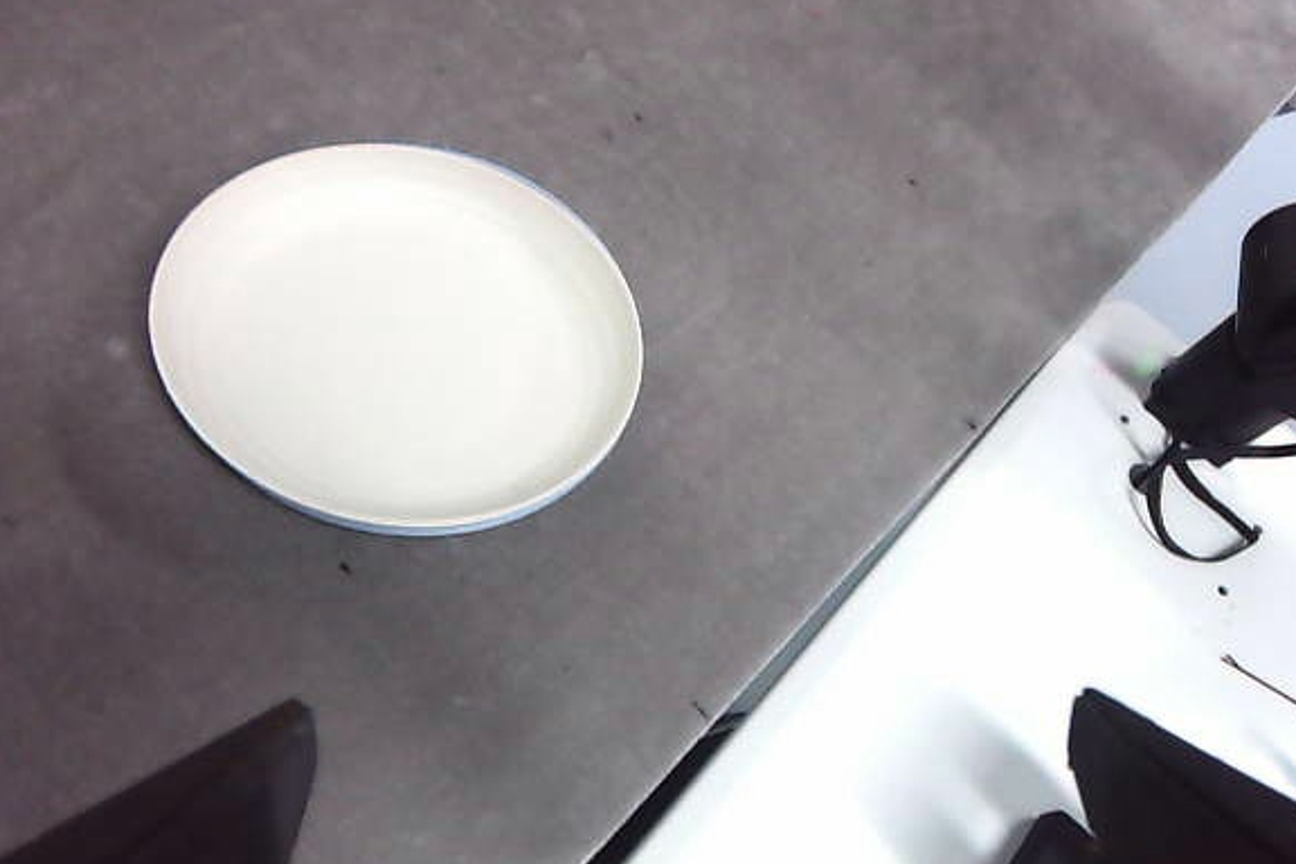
[request] Wider than 15 centimetres? I mean the white plate.
[reply] Yes
[request] what is distance of the white plate to the camera
[reply] ~46.2 centimetres
